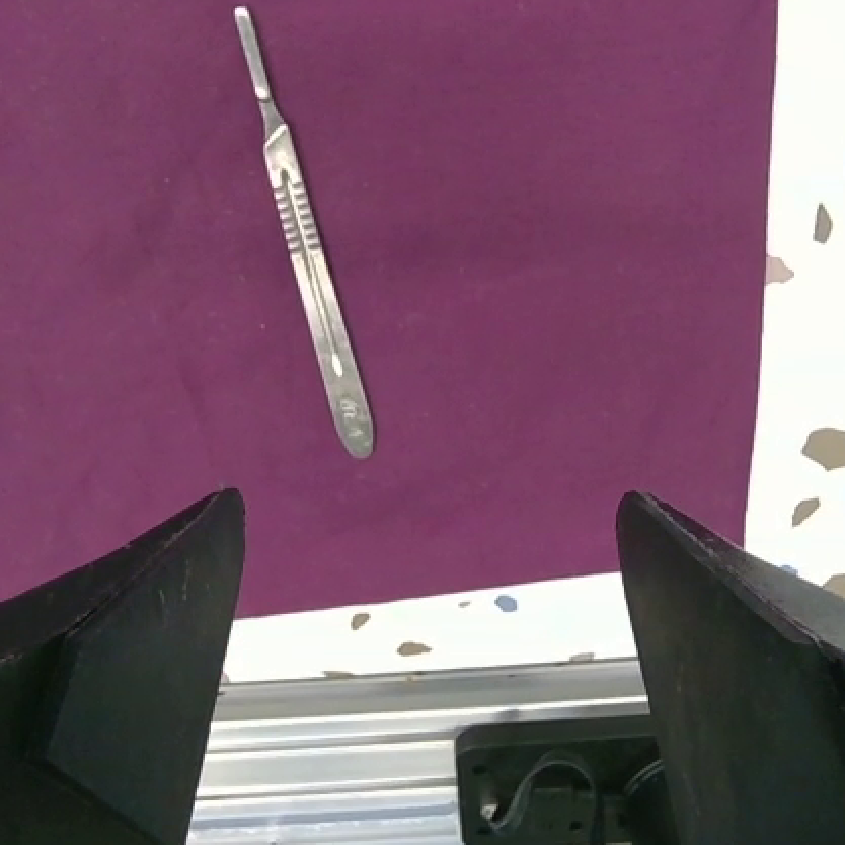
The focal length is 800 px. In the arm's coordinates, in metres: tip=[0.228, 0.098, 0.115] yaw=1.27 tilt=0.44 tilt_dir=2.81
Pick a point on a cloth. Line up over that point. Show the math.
Cloth: at (527, 104)
Spot straight below the gripper: (429, 327)
Error right in the image ≈ 0.027 m
Error up in the image ≈ 0.065 m
Image right, in the arm's axes = (cos(yaw), sin(yaw)) = (cos(1.27), sin(1.27)) = (0.296, 0.955)
Image up, in the arm's axes = (-sin(yaw), cos(yaw)) = (-0.955, 0.296)
Move = error right × image right + error up × image up = 0.027 × (0.296, 0.955) + 0.065 × (-0.955, 0.296) = (-0.054, 0.045) m
Target = tip + move = (0.228, 0.098) + (-0.054, 0.045) = (0.174, 0.143) m
Distance to move = √((-0.054)² + 0.045²) = 0.070 m
Lined up before the move (within 0.02 m)? 0.070 ≥ 0.02, so no
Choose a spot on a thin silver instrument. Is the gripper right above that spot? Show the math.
Thin silver instrument: at (347, 398)
Spot straight below the gripper: (429, 327)
Error right in the image ≈ -0.026 m
Error up in the image ≈ -0.023 m
Image right, in the arm's axes = (cos(yaw), sin(yaw)) = (cos(1.27), sin(1.27)) = (0.296, 0.955)
Image up, in the arm's axes = (-sin(yaw), cos(yaw)) = (-0.955, 0.296)
Move = error right × image right + error up × image up = -0.026 × (0.296, 0.955) + (-0.023) × (-0.955, 0.296) = (0.014, -0.032) m
Target = tip + move = (0.228, 0.098) + (0.014, -0.032) = (0.242, 0.066) m
Distance to move = √(0.014² + (-0.032)²) = 0.035 m
Lined up (within 0.02 m)? 0.035 ≥ 0.02, so no
